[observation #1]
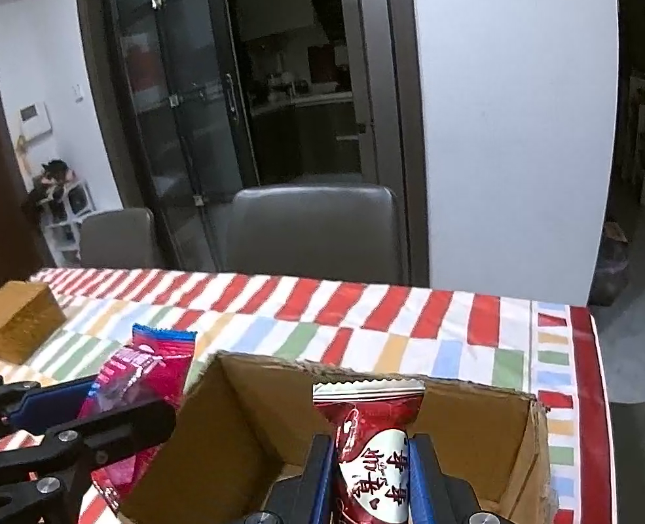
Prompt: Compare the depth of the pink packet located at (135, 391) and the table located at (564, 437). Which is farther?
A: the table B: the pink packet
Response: A: the table

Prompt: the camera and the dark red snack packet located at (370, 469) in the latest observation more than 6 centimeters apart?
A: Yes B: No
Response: A: Yes

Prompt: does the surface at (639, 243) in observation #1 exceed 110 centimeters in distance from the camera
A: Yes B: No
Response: A: Yes

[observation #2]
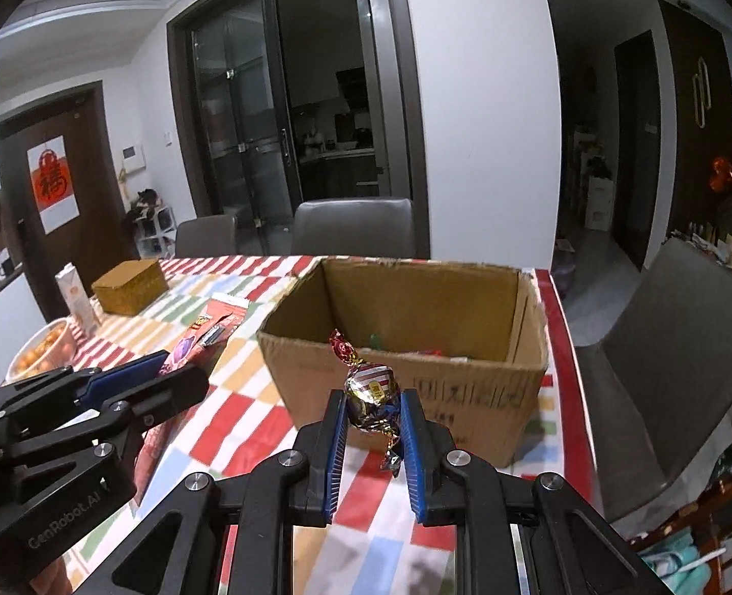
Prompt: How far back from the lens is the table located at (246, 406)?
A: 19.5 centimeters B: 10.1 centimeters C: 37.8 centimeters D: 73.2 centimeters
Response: C: 37.8 centimeters

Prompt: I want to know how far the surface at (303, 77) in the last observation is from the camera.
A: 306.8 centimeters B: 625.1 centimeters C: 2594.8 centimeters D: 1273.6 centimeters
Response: A: 306.8 centimeters

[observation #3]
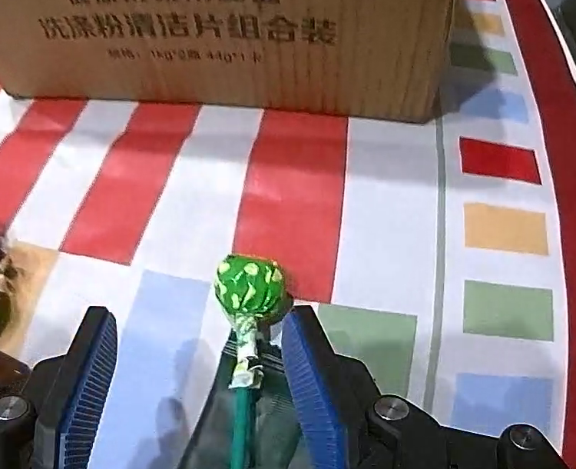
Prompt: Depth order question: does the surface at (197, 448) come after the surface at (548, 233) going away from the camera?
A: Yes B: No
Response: B: No

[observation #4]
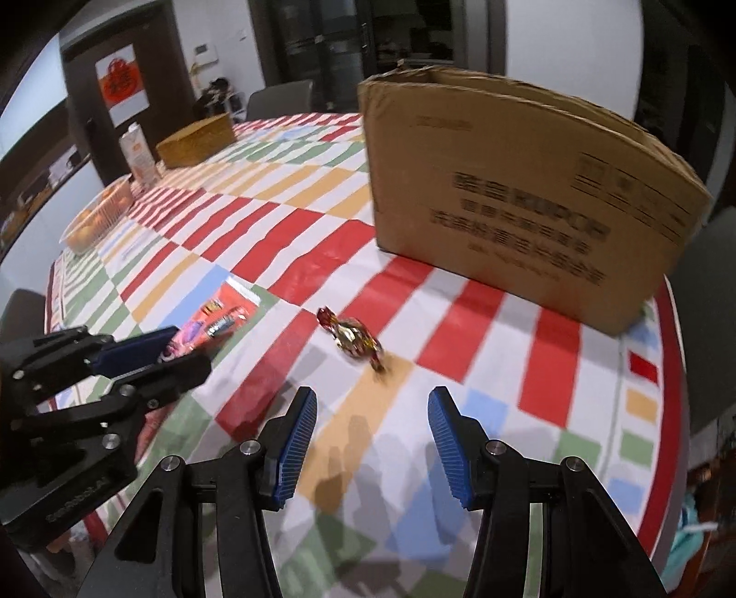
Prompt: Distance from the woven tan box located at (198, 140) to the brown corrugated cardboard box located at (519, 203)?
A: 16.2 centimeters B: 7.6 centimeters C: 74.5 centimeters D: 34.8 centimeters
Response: C: 74.5 centimeters

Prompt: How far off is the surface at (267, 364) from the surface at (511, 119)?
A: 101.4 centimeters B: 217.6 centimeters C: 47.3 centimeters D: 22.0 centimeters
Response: D: 22.0 centimeters

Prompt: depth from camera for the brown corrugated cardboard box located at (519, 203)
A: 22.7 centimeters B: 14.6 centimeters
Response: B: 14.6 centimeters

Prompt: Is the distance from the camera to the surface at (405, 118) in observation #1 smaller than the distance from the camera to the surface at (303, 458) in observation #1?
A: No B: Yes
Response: A: No

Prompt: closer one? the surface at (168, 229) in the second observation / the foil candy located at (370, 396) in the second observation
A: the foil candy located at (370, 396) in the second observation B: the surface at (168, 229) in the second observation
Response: A: the foil candy located at (370, 396) in the second observation

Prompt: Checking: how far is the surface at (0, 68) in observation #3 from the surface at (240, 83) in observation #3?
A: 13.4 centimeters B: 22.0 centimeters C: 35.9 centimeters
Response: A: 13.4 centimeters

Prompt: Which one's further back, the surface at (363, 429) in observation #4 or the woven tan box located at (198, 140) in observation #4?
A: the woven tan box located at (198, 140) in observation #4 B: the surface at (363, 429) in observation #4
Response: A: the woven tan box located at (198, 140) in observation #4

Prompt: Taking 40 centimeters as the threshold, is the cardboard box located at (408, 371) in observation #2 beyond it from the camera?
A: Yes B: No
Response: B: No

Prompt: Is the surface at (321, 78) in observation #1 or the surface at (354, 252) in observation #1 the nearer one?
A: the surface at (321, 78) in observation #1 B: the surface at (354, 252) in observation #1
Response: B: the surface at (354, 252) in observation #1

